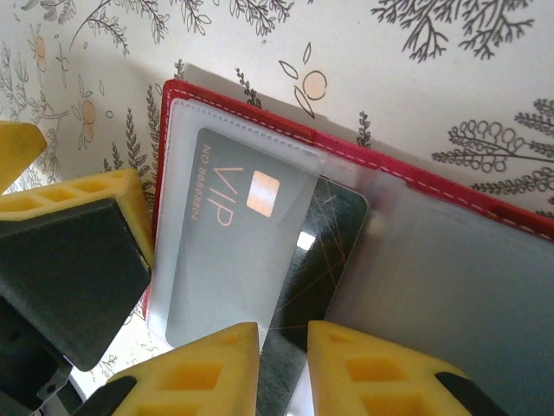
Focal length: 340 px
### how much left or right till im lined up with the card holder at pixel <363, 152>
Roughly is fine.
Estimate: 18mm to the right.

### Follow the gripper's pointing line: does it get within 9mm of the black credit card at pixel <251, 242>?
no

### Quick check: fingertips to the black credit card at pixel <251, 242>, along the approach axis, how far? Roughly is fine.
15mm along the approach axis.

